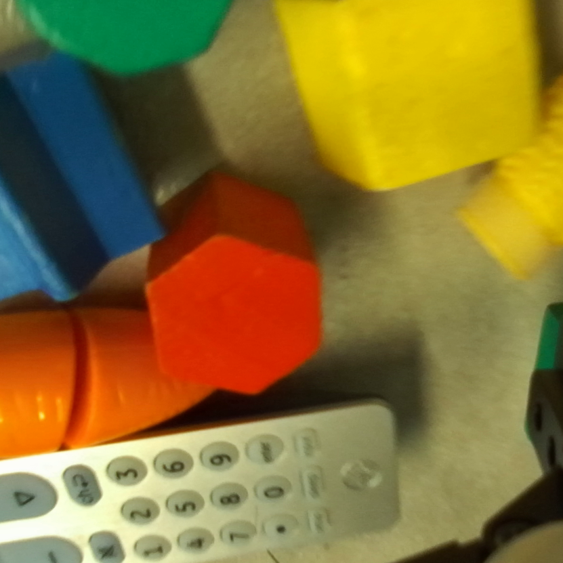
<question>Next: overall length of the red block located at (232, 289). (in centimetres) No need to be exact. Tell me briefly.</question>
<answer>Measured end to end, the red block located at (232, 289) is approximately 5cm.</answer>
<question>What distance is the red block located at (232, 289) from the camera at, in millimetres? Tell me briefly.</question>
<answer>The red block located at (232, 289) has a depth from the camera of 150mm.</answer>
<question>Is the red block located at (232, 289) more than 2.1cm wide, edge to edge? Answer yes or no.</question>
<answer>yes</answer>
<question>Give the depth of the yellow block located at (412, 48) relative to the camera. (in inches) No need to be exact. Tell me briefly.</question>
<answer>The yellow block located at (412, 48) lies at roughly 6in from the camera.</answer>
